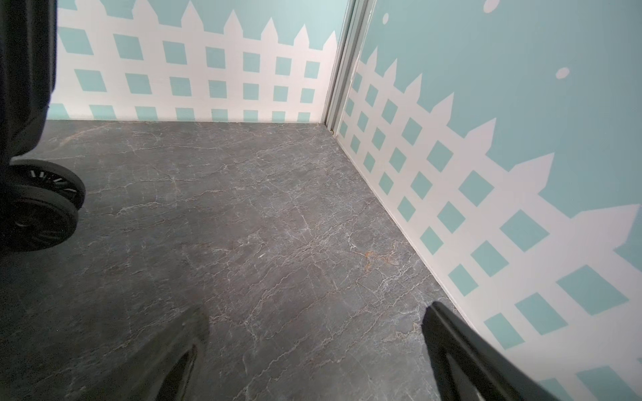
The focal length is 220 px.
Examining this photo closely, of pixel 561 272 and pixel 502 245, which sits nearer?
pixel 561 272

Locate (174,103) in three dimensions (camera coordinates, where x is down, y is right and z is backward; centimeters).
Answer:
(-15.6, -25.9, -40.9)

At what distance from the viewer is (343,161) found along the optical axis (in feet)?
1.413

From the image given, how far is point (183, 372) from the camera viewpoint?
0.084m

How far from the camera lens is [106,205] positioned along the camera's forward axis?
0.251 metres

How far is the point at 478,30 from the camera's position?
0.840 feet

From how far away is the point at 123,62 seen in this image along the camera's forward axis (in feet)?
1.153

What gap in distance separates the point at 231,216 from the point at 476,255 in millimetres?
309

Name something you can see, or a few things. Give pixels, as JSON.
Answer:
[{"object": "wheel", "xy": [41, 208]}]

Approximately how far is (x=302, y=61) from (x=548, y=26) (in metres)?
0.361

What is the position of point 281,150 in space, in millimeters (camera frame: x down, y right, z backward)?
(-75, -62, -405)

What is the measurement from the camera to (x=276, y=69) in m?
0.442

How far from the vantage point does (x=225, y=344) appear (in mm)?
187

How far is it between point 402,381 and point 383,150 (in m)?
0.318

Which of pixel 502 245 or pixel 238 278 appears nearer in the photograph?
pixel 238 278

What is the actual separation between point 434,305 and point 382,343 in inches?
5.79

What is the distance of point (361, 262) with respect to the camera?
10.87 inches

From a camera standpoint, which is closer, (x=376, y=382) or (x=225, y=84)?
(x=376, y=382)
